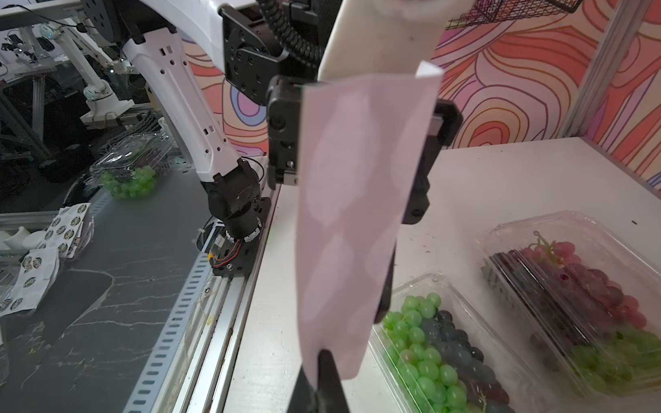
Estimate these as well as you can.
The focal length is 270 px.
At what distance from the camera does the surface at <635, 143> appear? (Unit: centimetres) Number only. 57.7
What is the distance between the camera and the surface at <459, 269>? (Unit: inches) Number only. 17.3
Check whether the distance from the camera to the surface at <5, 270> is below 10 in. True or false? False
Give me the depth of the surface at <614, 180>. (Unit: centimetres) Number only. 54.9
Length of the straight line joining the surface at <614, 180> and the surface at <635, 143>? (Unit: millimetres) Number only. 103
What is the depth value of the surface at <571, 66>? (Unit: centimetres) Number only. 63.6
